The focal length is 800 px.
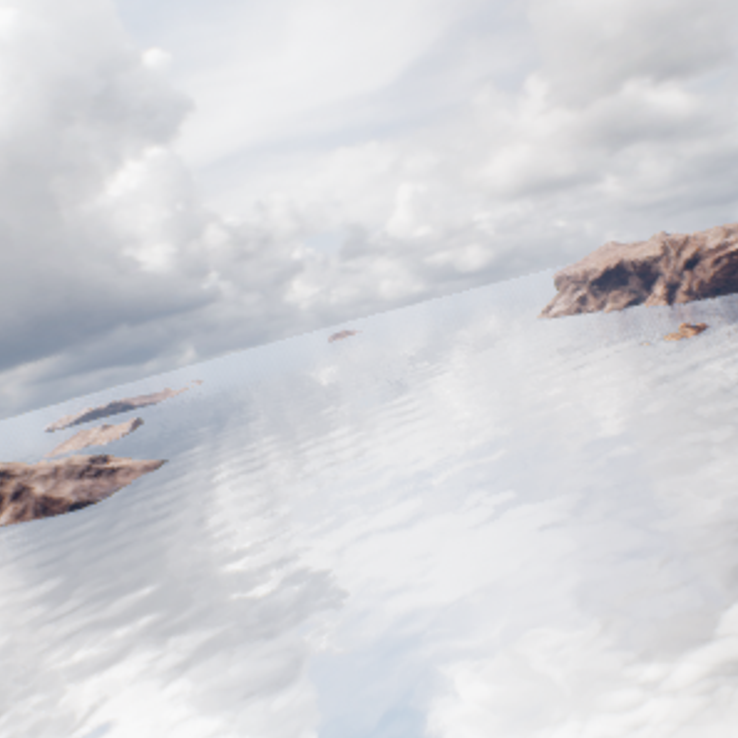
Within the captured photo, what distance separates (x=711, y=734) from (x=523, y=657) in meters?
13.7

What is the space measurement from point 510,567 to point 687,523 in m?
14.4

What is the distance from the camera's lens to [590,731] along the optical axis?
134 feet

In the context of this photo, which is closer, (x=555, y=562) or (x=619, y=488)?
(x=555, y=562)

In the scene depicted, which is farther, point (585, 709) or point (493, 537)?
point (493, 537)

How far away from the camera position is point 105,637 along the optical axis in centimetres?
7458

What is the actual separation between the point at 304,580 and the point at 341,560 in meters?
4.27

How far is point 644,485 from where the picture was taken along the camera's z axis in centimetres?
7291

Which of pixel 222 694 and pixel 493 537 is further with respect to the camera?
pixel 493 537

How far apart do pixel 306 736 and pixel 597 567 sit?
24.4 meters

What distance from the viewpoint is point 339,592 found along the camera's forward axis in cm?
6892

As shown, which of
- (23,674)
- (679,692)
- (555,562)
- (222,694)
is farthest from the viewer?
(23,674)

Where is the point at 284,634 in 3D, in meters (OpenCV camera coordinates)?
(-6.48, 20.84, 63.61)

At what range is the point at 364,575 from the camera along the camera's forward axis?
71231mm

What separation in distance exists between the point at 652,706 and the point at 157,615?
49455 millimetres

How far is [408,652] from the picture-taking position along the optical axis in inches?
2162

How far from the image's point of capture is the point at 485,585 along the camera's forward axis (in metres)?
61.7

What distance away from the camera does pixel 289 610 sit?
68352 mm

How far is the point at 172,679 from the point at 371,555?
2145cm

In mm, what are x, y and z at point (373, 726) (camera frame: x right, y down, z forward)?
(397, 20844, 47224)

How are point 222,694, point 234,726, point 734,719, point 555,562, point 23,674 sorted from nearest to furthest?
point 734,719, point 234,726, point 222,694, point 555,562, point 23,674

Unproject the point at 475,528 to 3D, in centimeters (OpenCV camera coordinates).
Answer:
(1016, 1492, 7480)

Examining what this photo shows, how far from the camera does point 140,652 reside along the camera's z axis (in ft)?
225
